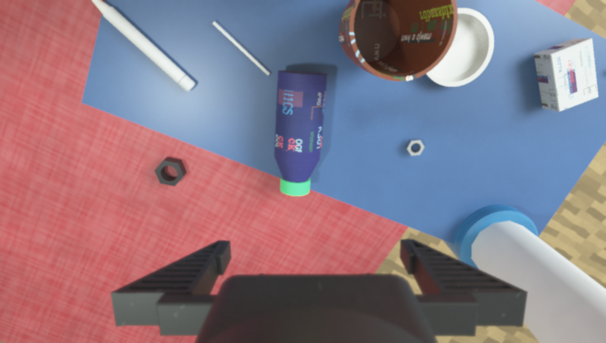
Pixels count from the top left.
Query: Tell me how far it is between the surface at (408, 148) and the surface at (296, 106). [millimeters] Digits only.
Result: 134
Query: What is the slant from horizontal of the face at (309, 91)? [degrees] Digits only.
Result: 14
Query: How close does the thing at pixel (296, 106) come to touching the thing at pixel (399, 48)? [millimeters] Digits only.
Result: 24
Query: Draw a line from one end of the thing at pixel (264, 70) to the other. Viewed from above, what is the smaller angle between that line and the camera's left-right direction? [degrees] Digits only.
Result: 43
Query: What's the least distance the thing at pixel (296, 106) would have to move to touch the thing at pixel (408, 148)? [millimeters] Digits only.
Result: 93
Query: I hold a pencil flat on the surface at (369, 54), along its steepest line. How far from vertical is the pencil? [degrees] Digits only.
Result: 90
